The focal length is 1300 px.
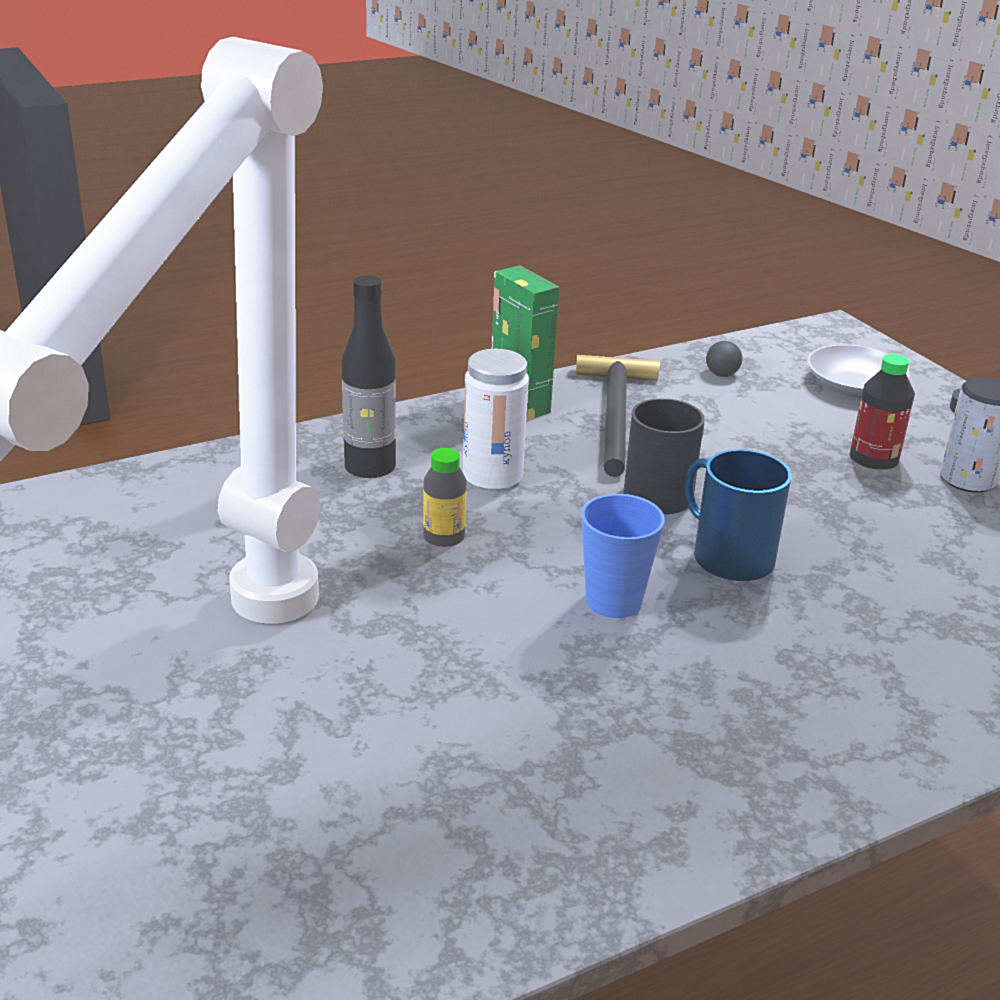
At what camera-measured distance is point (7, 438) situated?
82.6cm

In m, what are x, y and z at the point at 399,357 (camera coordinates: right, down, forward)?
(-0.254, -0.360, 3.277)

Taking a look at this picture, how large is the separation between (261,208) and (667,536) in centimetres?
58.7

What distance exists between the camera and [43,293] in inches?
34.23

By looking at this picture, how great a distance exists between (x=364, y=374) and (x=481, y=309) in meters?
2.158

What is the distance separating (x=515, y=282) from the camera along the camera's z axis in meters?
1.563

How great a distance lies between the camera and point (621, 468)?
1.513 m

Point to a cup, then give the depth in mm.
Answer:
(619, 557), 1241 mm

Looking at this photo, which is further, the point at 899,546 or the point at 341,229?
the point at 341,229

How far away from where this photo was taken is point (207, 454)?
5.017 feet

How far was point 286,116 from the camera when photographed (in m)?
1.029

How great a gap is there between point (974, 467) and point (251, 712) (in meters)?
0.875

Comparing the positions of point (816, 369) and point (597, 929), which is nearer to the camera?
point (597, 929)

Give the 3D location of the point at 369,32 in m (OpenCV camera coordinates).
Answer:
(-0.622, -2.226, 6.184)

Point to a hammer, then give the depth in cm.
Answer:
(616, 400), 163.1 cm

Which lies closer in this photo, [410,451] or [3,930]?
[3,930]

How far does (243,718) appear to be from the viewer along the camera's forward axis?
1145 mm

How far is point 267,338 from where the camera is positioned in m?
1.126

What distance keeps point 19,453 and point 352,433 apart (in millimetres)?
1593
